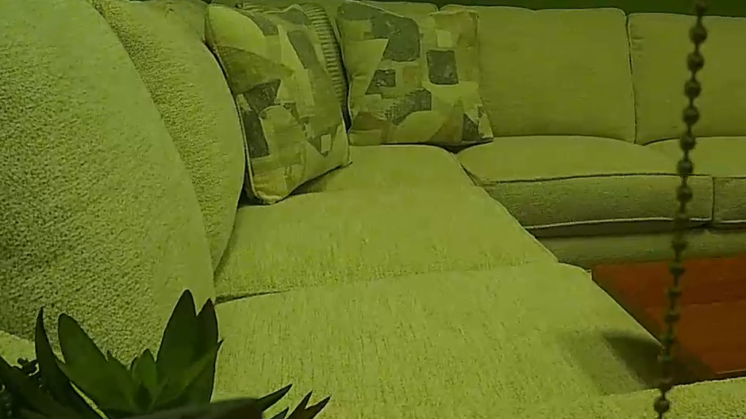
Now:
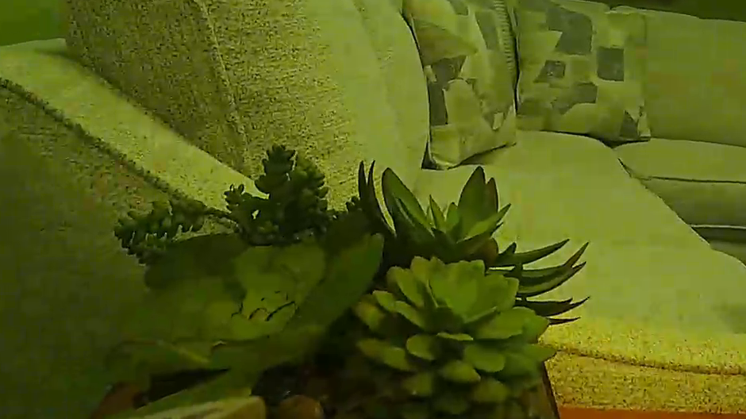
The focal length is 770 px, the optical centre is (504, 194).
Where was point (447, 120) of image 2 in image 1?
[268, 150]
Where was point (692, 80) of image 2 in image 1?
[530, 74]
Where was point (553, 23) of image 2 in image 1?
[378, 30]
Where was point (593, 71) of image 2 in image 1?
[425, 77]
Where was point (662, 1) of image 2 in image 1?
out of view
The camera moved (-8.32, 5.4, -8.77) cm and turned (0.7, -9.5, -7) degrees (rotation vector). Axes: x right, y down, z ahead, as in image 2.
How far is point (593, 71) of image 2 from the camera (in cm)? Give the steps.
Same point in image 1: (425, 77)
Lens distortion: small
Corrected for the turn = (425, 77) rotated by (-0.7, 9.5, 7) degrees = (567, 86)
Parallax in x = 567 - 593 = -26 px
Pixels from centre = 567 - 504 = 63 px
Depth = (focal length × move right - pixels from centre × move ahead) / parallax = (770 × (-8.32) - 63 × (-8.77)) / (-26) = (-6406.4 - (-552.51)) / (-26) = -5853.89 / (-26) = 225.1 cm
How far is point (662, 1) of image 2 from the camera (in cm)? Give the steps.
Same point in image 1: out of view, so can't triangulate
Depth by eye ≈ 283.1 cm
